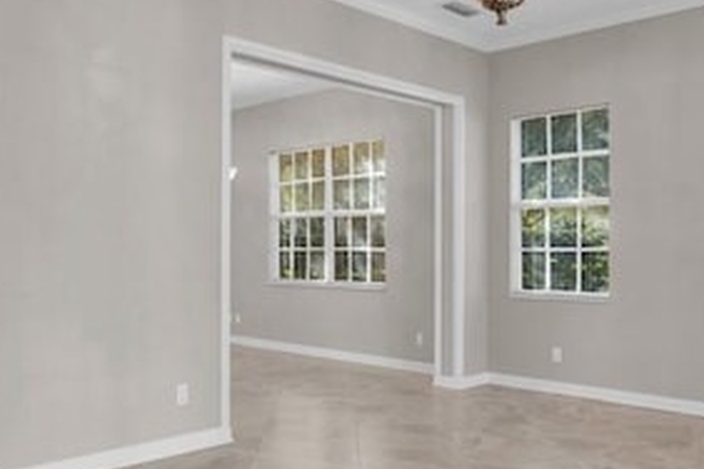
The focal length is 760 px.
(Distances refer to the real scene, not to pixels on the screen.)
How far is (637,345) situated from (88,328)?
4138 mm

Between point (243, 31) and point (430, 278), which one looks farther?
point (430, 278)

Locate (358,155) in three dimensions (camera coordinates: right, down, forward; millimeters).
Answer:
(64, -846, 8332)

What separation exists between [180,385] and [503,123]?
12.8 ft

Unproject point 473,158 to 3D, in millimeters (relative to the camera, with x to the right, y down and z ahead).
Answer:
(1079, -672, 6856)

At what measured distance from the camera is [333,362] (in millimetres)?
8104

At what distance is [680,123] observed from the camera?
583cm

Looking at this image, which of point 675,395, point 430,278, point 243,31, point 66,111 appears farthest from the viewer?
point 430,278

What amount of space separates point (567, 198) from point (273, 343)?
4095 millimetres

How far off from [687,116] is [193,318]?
155 inches

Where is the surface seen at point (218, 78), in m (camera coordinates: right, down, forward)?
(-0.83, -0.96, 4.76)

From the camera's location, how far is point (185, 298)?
4560mm

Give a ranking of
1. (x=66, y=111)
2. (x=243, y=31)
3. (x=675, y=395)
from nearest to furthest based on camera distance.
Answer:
(x=66, y=111), (x=243, y=31), (x=675, y=395)

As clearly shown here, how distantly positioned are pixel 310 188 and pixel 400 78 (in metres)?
2.97

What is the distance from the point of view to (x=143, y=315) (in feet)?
14.2

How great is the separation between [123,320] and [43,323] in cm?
46

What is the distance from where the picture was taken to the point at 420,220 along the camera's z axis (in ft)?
25.1

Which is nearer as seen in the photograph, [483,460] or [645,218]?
[483,460]

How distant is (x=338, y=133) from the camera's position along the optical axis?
8517 mm

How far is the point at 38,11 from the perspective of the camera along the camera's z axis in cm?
392

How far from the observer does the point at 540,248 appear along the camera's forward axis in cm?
676

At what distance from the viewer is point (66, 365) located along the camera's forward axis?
3.99m

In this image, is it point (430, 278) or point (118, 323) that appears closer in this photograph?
point (118, 323)
